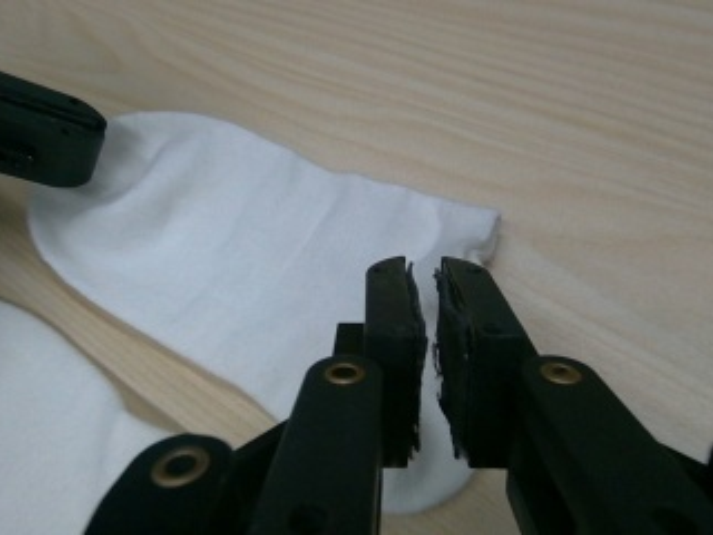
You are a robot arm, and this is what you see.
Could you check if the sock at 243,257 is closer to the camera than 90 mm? no
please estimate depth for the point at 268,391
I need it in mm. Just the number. 144
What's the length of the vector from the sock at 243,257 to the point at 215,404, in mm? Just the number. 50
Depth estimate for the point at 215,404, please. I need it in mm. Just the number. 146
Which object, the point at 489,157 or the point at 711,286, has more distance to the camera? point at 489,157
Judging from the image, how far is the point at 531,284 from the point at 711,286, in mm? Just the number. 50
